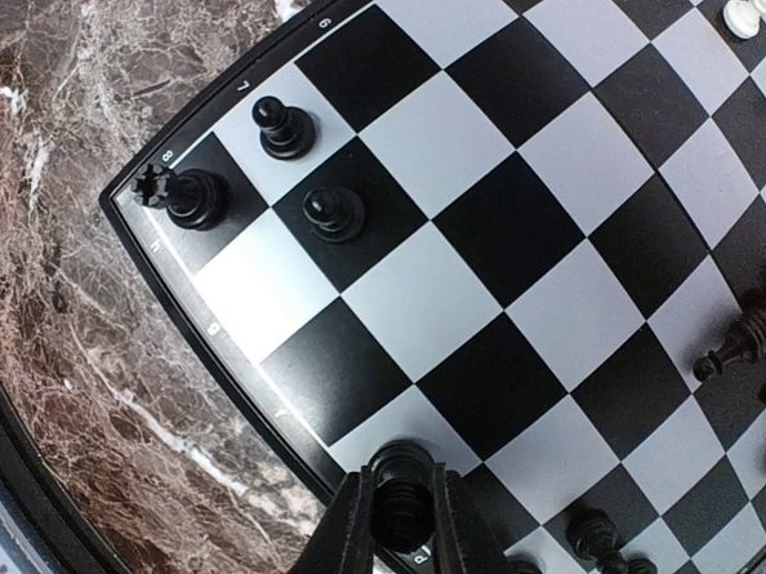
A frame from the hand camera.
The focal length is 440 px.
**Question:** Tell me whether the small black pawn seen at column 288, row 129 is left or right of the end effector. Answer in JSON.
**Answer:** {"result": "left"}

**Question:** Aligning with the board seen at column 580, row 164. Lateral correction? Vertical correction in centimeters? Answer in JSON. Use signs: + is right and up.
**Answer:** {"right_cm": 5.1, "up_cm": 6.3}

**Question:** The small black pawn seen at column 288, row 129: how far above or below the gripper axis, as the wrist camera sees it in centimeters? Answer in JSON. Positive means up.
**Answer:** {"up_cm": 7.2}

